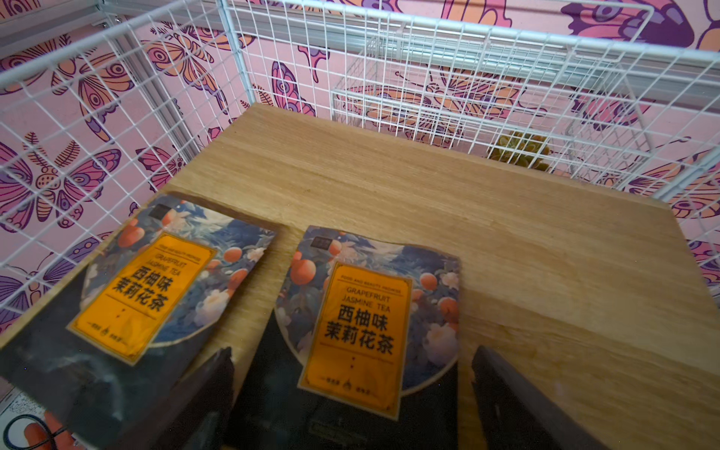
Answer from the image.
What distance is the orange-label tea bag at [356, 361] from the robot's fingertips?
I estimate 0.3cm.

